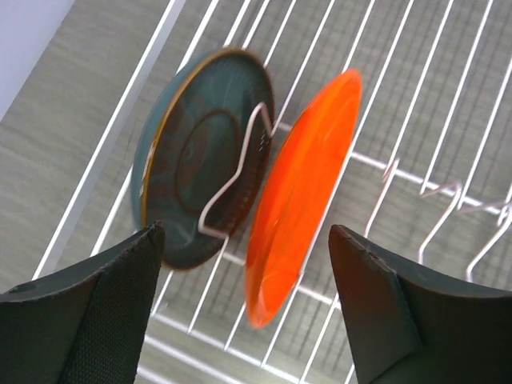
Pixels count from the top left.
Horizontally, the orange plate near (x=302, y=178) is offset from the gripper to the right.
From the viewpoint of this photo, the orange plate is 130 millimeters away.
